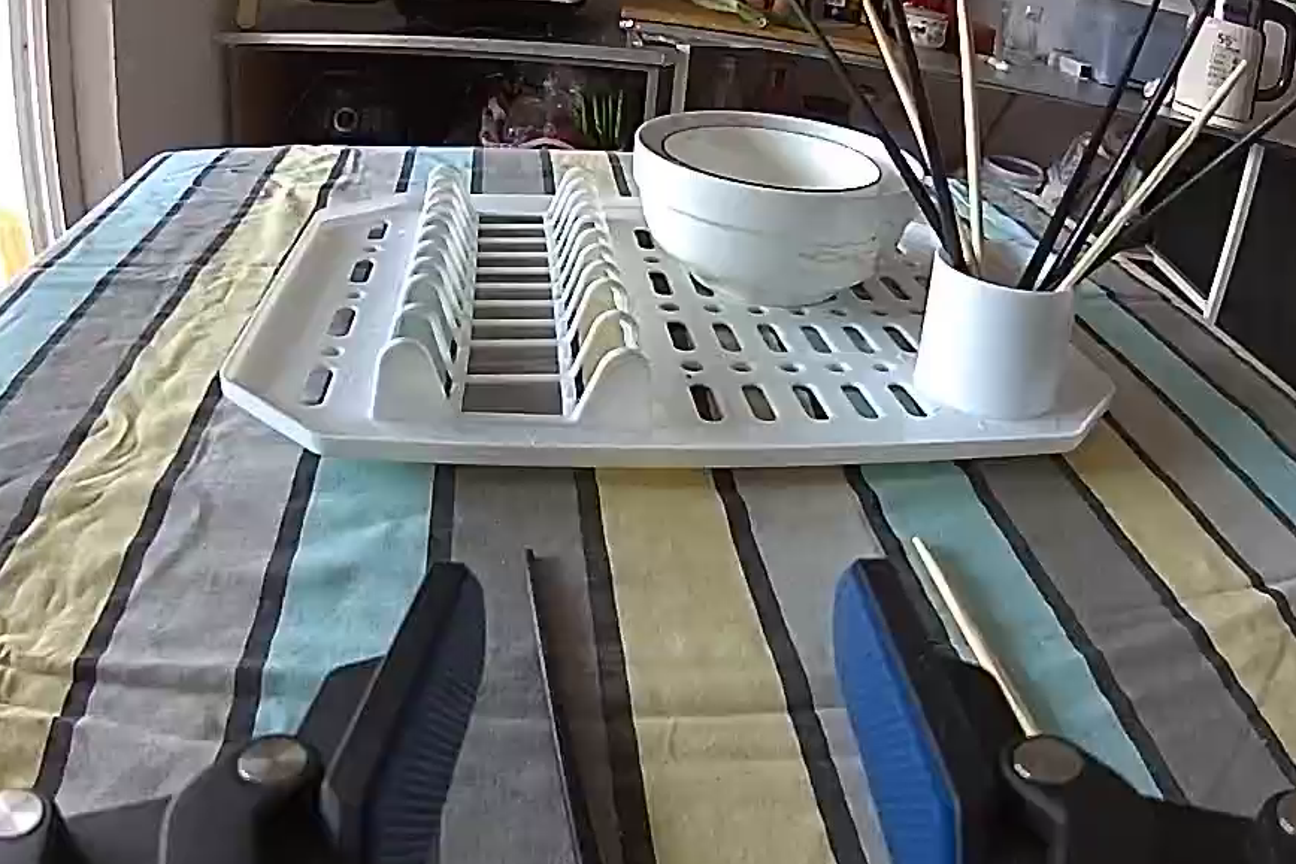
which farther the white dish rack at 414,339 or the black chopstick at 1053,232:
black chopstick
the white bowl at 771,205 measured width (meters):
0.132
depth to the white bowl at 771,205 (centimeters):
41.4
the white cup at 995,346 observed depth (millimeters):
365
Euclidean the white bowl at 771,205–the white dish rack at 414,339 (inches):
6.9
